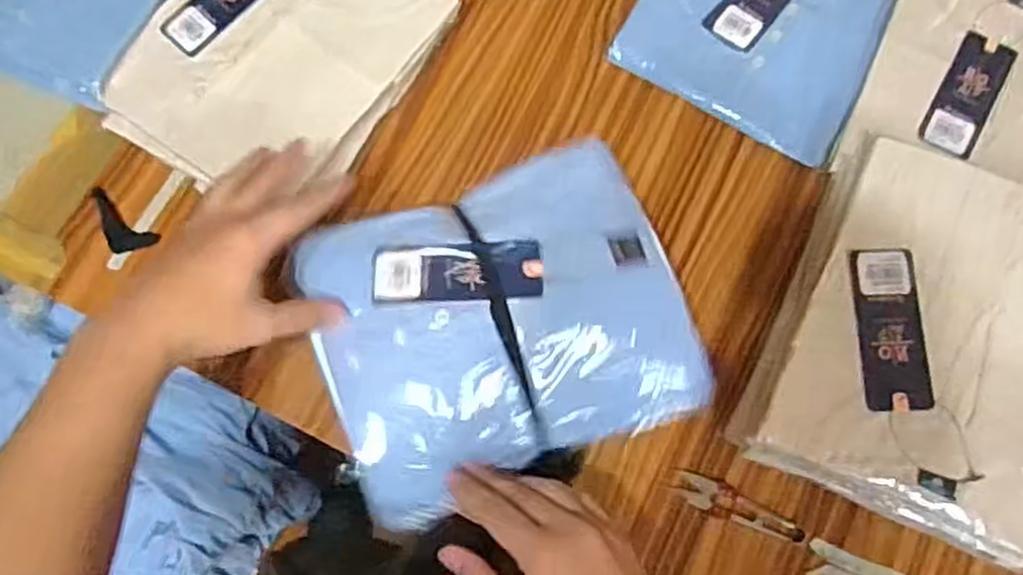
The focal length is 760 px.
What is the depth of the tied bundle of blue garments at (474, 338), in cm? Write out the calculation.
Edges: (329, 397), (675, 274)
Real size ~ 26.6 cm
Size in pixels = sqrt((675 - 329)**2 + (397 - 274)**2) = 367 px
Distance = focal length * real size / size in pixels = 760 * 26.6 / 367 = 55.1 cm
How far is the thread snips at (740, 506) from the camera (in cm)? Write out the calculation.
Edges: (675, 486), (806, 534)
Real size ~ 10.8 cm
Size in pixels = sqrt((806 - 675)**2 + (534 - 486)**2) = 140 px
Distance = focal length * real size / size in pixels = 760 * 10.8 / 140 = 58.6 cm
